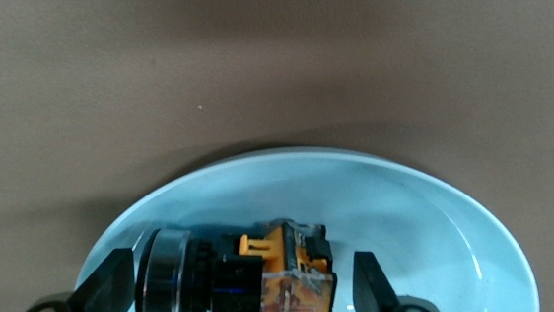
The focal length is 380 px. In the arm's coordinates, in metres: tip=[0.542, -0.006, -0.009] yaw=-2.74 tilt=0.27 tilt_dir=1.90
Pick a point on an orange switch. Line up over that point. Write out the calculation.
Orange switch: at (250, 288)
Spot straight below the gripper: (247, 261)
Error right in the picture ≈ 0.003 m
Error up in the picture ≈ 0.016 m, after correcting for the viewing angle (in raw pixels, the point is below the landing spot)
Picture right, in the arm's axes = (cos(yaw), sin(yaw)) = (cos(-2.74), sin(-2.74)) = (-0.920, -0.391)
Picture up, in the arm's axes = (-sin(yaw), cos(yaw)) = (0.391, -0.920)
Move = error right * picture right + error up * picture up = 0.003 * (-0.920, -0.391) + 0.016 * (0.391, -0.920) = (0.003, -0.016) m
Goal = tip + move = (0.542, -0.006) + (0.003, -0.016) = (0.545, -0.022) m
Length of the move = sqrt(0.003^2 + (-0.016)^2) = 0.016 m
Lined up already (within 0.02 m)? 0.016 < 0.02, so yes
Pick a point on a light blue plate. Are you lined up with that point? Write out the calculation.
Light blue plate: at (428, 220)
Spot straight below the gripper: (247, 261)
Error right in the picture ≈ 0.072 m
Error up in the picture ≈ 0.024 m
Picture right, in the arm's axes = (cos(yaw), sin(yaw)) = (cos(-2.74), sin(-2.74)) = (-0.920, -0.391)
Picture up, in the arm's axes = (-sin(yaw), cos(yaw)) = (0.391, -0.920)
Move = error right * picture right + error up * picture up = 0.072 * (-0.920, -0.391) + 0.024 * (0.391, -0.920) = (-0.057, -0.050) m
Goal = tip + move = (0.542, -0.006) + (-0.057, -0.050) = (0.485, -0.056) m
Length of the move = sqrt((-0.057)^2 + (-0.050)^2) = 0.076 m
Lined up (within 0.02 m)? 0.076 >= 0.02, so no
